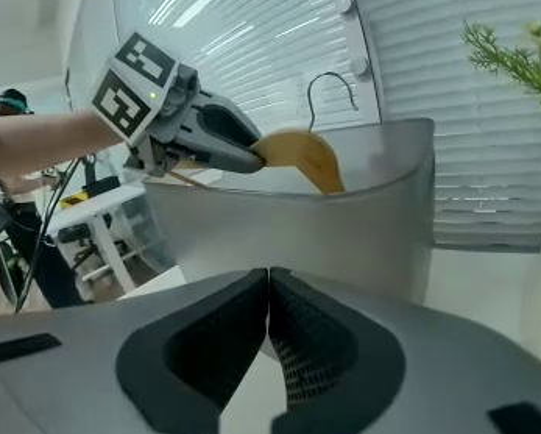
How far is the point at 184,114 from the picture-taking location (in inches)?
8.49

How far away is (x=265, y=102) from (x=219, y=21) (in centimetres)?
26.4

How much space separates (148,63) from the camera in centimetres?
16.6

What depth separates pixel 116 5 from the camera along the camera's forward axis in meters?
0.744

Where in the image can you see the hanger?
[303, 160]

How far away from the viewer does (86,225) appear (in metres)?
1.999

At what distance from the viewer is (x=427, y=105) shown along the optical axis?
1.015ft

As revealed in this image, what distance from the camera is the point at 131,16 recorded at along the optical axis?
0.693 m

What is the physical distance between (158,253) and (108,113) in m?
1.782

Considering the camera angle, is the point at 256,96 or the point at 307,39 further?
the point at 256,96

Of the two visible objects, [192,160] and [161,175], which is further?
[161,175]

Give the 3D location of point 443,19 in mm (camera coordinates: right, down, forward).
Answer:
(269, -275, 220)

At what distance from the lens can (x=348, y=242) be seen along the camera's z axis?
0.434ft

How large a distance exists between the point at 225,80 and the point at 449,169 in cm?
55.4

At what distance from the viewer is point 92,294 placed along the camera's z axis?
1.774 m

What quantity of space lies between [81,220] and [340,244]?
1.366m

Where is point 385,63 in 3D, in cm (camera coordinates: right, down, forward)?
(19.8, -24.5, 30.9)

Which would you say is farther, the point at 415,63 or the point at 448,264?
the point at 448,264
